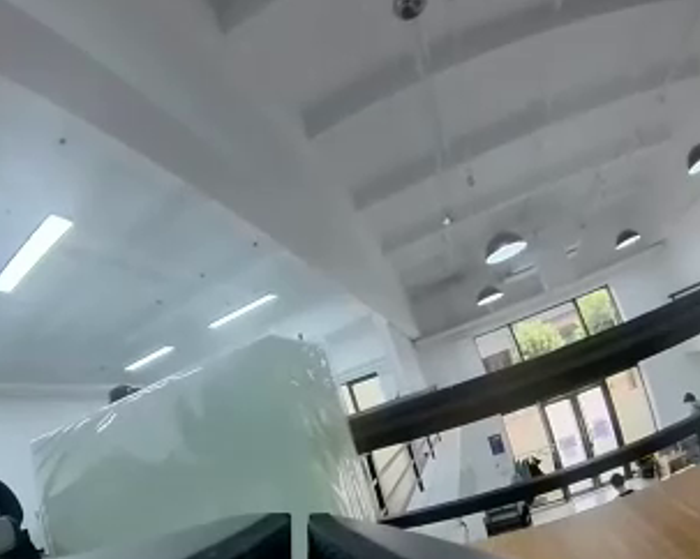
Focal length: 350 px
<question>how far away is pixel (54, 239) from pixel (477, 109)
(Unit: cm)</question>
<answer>452.0 cm</answer>
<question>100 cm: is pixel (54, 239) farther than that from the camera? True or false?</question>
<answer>True</answer>
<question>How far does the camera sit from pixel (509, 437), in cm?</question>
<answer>709.3 cm</answer>
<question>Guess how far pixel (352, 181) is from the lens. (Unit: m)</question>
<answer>4.617 m</answer>
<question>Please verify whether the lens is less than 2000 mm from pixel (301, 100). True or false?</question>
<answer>False</answer>
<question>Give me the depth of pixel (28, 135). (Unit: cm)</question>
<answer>213.8 cm</answer>
